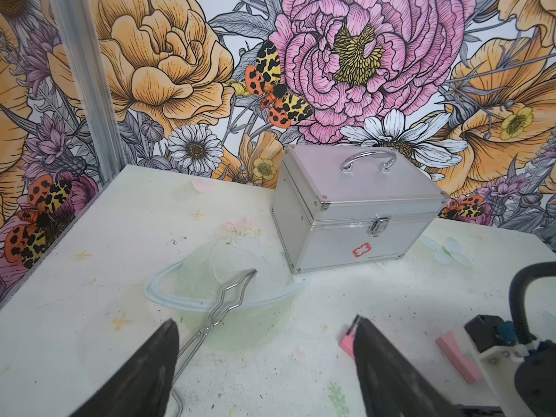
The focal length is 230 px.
depth at the spot at pixel (297, 207) (centimetres):
39.8
the spot at pixel (32, 252) to the spot at pixel (76, 43) straight line (centimetres):
34.5
sensor-to-spot at pixel (288, 49) distance (centimetres):
42.2
closer: the spot at pixel (164, 366) or the spot at pixel (76, 43):
spot at pixel (164, 366)
the spot at pixel (32, 252) distance to camera (centimetres):
37.9
